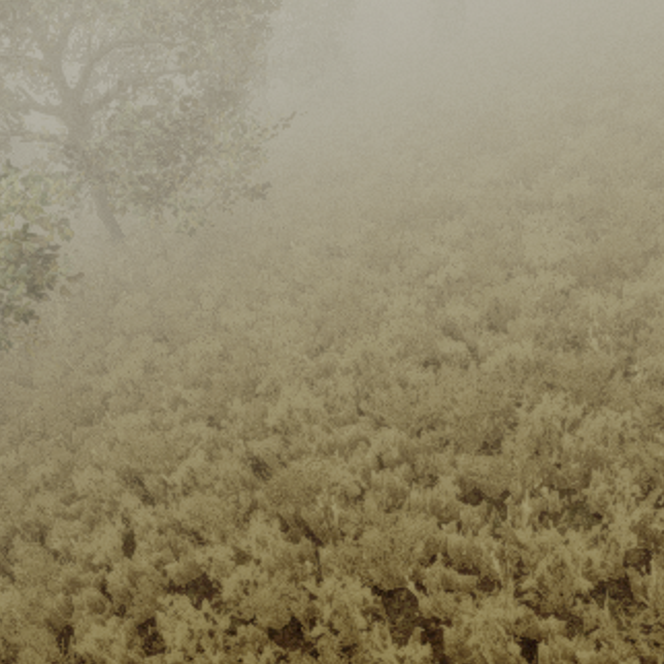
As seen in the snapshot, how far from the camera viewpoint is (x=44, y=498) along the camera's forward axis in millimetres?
7318

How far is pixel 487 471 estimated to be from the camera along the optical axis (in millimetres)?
5932

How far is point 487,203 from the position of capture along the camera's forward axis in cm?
1174

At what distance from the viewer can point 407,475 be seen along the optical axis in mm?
6570

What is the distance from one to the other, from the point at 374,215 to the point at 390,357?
4874 millimetres

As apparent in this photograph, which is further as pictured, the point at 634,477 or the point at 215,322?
the point at 215,322

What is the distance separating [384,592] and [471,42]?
27404mm

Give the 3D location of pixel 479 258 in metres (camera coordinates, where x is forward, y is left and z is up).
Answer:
(9.51, -1.89, 0.89)

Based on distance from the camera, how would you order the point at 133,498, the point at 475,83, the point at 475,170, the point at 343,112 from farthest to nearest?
the point at 343,112 > the point at 475,83 > the point at 475,170 > the point at 133,498

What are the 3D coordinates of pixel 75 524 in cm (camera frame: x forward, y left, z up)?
(683, 287, -216)

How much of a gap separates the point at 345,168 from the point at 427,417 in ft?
38.9

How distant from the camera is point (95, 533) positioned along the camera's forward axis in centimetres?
661

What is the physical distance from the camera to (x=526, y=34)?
2675 centimetres

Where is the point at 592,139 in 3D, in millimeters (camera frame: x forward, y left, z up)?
(12995, -4364, 3176)

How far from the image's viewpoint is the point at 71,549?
21.3 ft

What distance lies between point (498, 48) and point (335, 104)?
626 centimetres

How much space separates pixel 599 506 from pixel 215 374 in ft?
17.5

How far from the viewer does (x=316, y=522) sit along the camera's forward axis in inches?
235

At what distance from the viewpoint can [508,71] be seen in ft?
70.3

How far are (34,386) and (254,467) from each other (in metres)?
6.11

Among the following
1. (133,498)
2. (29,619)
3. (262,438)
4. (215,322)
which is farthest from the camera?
(215,322)

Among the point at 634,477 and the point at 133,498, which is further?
the point at 133,498

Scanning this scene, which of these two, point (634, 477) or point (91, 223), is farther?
point (91, 223)
